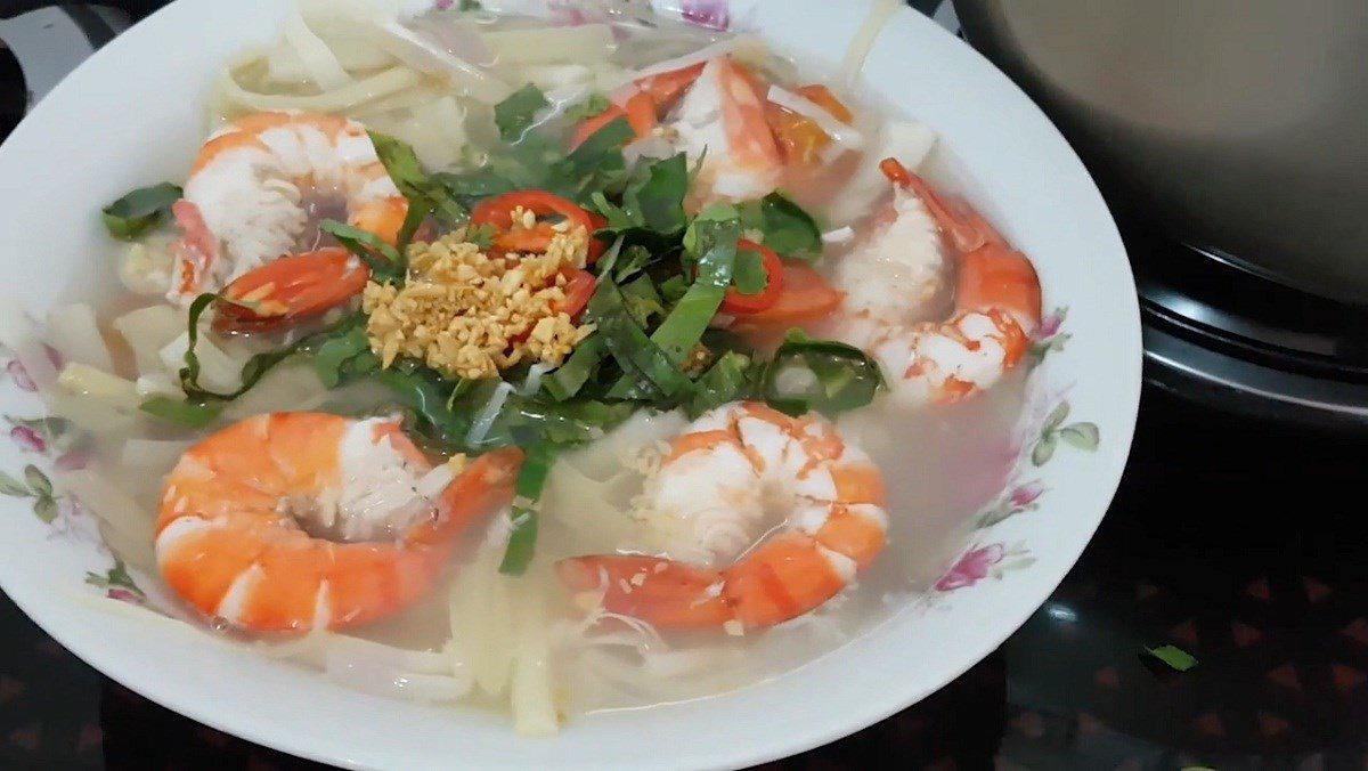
distance from camera to the red chili slice seen at <539, 209> in inches? Format: JSON

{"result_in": 12.6}

how far away is the fried minced garlic seen at <478, 307> from the camera in this shot
(in inches) Format: JSON

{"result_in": 11.5}

How far is the cooked shrimp seen at <315, 519> to the shredded herb leaf seen at <252, 363> in inches? Format: JSON

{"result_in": 1.6}

How far is the fried minced garlic seen at <478, 307> located from the scattered green garnish seen at <527, 509> in inches? Format: JSON

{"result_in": 1.5}

From the camera, how far is the cooked shrimp seen at <315, 519> in inches? Format: JSON

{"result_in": 11.1}

What is the depth value of the scattered green garnish seen at <527, 509> in inches? Format: JSON

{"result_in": 11.5}

Depth estimate for the shredded herb leaf seen at <252, 363>, please. (in inches) Format: JSON

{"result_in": 12.0}

Based on this photo, what's the distance between the surface at <8, 651> and the red chili slice seen at <539, 209> in inches? Format: JSON

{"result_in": 5.1}

